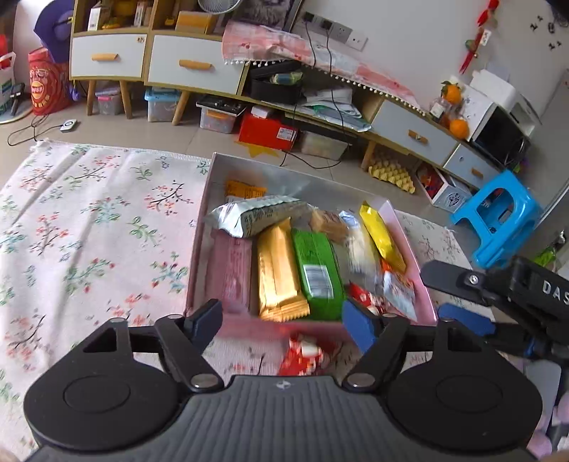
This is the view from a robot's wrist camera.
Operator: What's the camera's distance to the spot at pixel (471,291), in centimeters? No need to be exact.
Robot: 12
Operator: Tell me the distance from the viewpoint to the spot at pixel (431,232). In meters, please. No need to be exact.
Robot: 0.44
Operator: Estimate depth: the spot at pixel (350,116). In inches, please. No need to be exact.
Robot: 36
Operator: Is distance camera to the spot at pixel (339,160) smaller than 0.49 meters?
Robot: no
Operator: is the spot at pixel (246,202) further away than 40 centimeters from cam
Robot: no
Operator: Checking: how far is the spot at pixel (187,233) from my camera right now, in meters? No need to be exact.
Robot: 0.26
